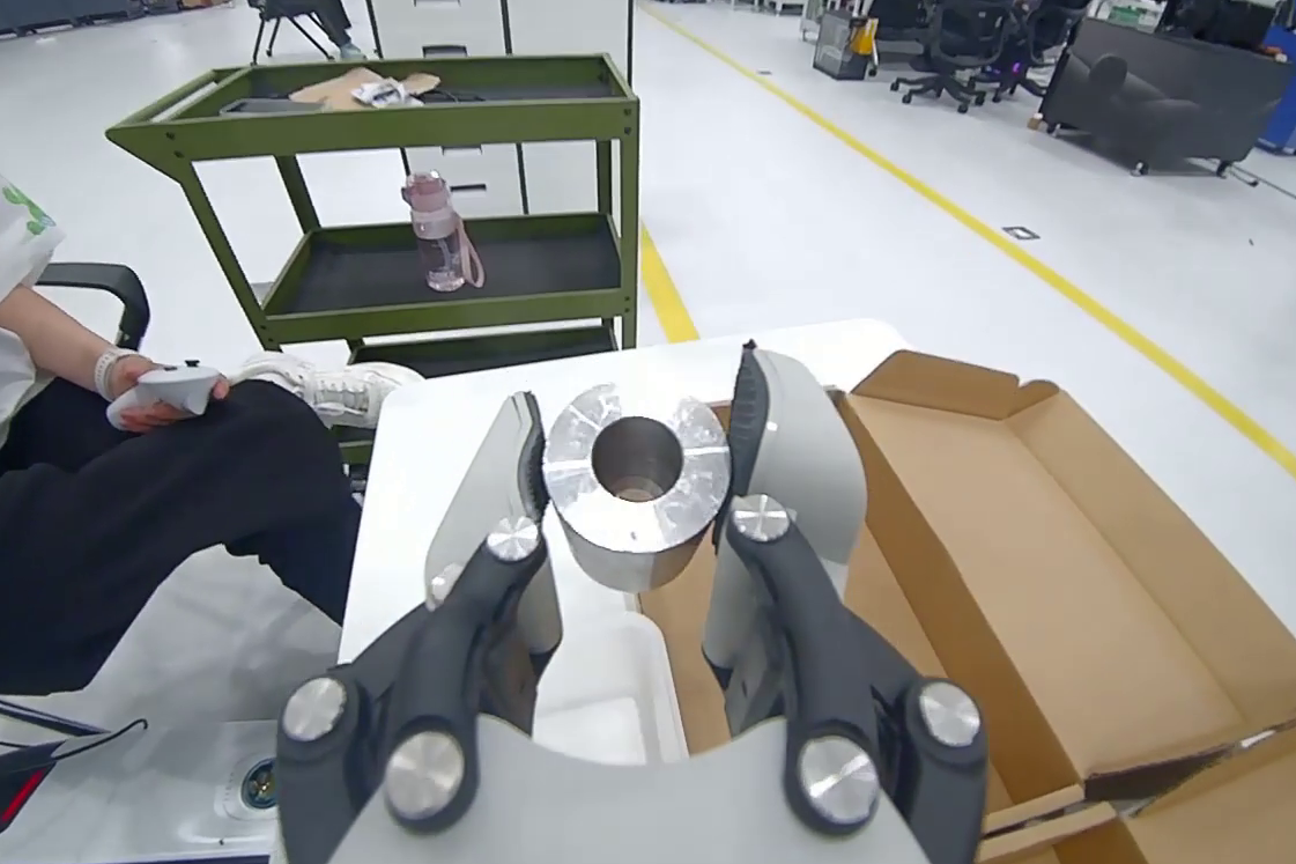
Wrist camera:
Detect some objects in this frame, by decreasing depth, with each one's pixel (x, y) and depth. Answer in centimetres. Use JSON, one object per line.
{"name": "green utility cart", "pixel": [556, 286], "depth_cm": 106.8}
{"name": "pink water bottle", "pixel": [436, 224], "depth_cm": 99.4}
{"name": "white plastic tray", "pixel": [607, 695], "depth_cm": 36.6}

